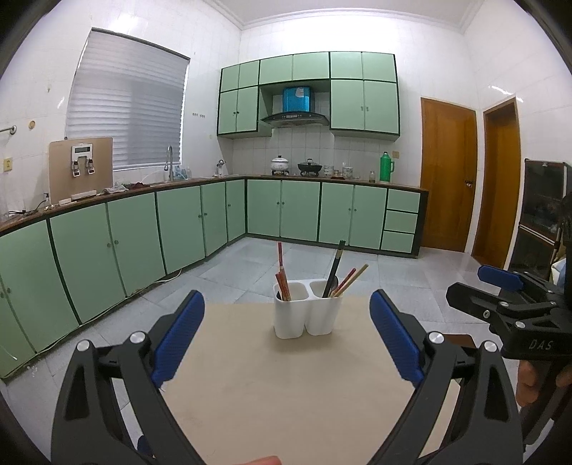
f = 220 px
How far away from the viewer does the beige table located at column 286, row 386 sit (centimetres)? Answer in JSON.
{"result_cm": 33.5}
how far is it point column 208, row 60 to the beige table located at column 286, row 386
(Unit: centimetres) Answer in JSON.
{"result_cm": 333.6}
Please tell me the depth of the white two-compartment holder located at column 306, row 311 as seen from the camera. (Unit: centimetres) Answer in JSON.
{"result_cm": 44.6}
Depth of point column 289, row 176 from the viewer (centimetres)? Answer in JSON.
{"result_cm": 247.1}
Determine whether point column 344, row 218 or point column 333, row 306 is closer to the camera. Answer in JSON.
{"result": "point column 333, row 306"}
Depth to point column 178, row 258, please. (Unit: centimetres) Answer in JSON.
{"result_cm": 169.4}
